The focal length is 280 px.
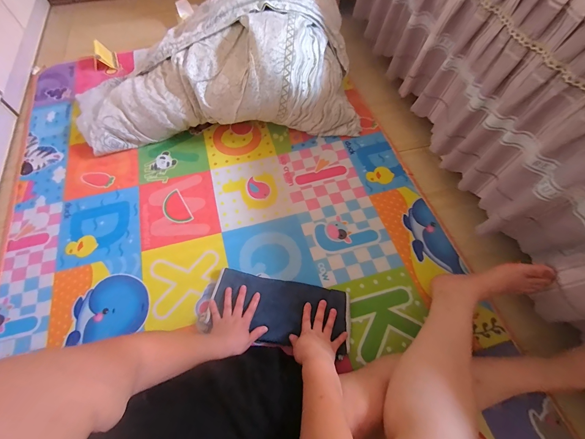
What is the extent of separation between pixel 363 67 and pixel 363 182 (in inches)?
19.50

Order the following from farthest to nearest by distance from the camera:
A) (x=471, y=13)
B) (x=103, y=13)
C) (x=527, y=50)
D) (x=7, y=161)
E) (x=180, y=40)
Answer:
(x=103, y=13) → (x=7, y=161) → (x=180, y=40) → (x=471, y=13) → (x=527, y=50)

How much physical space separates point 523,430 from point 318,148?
0.80 m

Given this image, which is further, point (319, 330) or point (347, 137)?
point (347, 137)

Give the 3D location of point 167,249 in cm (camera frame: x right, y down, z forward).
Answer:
(-32.7, 7.9, 71.5)

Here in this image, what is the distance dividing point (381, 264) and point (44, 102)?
126.9cm

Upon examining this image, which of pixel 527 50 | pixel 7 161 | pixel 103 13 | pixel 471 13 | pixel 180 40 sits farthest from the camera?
pixel 103 13

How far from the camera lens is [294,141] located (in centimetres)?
89.4

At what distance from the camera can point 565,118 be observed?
1.744ft

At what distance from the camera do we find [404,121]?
951mm

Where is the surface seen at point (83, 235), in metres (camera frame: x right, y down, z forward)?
(-0.573, 0.043, 0.737)

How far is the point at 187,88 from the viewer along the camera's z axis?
30.10 inches

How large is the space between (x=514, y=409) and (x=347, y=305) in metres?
0.38

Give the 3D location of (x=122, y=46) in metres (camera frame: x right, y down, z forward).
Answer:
(-0.774, -0.785, 1.235)

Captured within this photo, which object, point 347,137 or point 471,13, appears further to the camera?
point 347,137

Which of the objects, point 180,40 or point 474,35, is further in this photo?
point 180,40

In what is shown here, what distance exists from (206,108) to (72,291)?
59.2 cm

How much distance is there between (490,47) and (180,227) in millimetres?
851

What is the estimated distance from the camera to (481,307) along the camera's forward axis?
66.4 centimetres

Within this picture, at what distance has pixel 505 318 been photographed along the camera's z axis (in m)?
0.66

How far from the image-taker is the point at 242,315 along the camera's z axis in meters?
0.62

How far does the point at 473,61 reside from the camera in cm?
68.3

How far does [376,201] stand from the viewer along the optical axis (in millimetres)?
801
